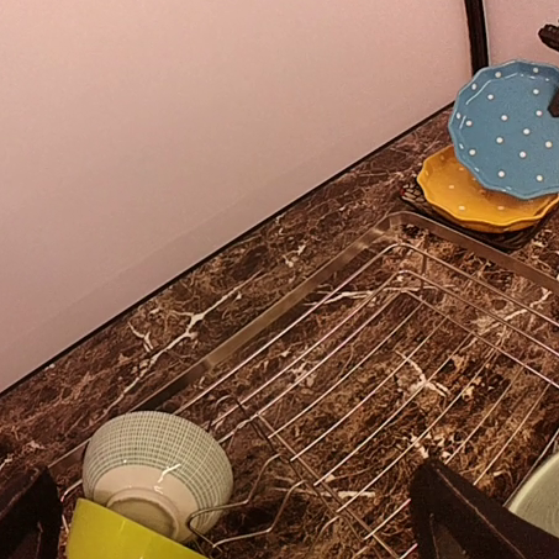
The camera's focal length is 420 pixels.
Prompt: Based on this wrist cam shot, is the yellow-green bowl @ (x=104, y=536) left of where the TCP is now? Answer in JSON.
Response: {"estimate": true}

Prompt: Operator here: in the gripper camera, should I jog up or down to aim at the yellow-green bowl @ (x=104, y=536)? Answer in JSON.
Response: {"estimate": "down"}

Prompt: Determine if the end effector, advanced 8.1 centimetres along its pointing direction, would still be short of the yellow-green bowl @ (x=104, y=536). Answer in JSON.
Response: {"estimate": false}

